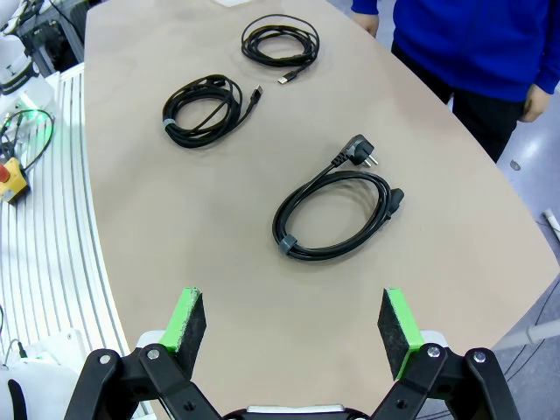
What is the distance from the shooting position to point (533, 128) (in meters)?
1.69

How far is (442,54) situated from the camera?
557 mm

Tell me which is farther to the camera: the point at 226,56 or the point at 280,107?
the point at 226,56

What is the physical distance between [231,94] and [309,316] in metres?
0.35

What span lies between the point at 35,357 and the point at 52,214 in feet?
0.99

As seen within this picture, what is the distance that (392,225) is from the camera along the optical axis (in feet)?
1.28

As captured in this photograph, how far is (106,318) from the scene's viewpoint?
0.47 metres

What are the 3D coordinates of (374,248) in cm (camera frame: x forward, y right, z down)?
(37.5, 11.5, 3.8)

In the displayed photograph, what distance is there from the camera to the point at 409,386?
7.5 cm

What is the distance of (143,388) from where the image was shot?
0.09 m

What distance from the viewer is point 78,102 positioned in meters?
0.71

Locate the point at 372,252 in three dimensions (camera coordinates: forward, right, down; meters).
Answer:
(0.373, 0.111, 0.042)

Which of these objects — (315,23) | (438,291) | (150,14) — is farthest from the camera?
(150,14)

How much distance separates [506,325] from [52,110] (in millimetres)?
1113

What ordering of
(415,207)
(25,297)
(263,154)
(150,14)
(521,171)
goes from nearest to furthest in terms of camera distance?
(415,207) → (263,154) → (25,297) → (150,14) → (521,171)

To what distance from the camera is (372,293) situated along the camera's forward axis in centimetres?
35.1

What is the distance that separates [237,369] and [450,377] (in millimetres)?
276

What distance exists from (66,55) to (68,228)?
2029mm

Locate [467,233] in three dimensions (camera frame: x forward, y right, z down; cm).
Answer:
(38.4, 25.7, 2.1)

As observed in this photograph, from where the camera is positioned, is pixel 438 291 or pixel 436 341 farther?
pixel 438 291

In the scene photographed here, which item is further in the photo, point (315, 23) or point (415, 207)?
point (315, 23)

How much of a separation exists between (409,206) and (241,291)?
9.61 inches

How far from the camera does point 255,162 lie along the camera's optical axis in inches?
16.89
